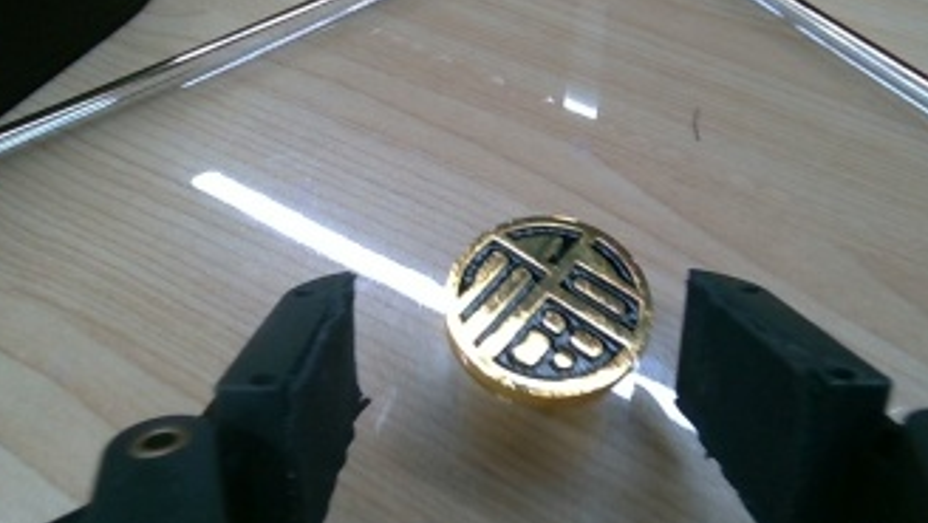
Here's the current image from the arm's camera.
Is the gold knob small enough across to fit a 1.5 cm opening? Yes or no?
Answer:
no
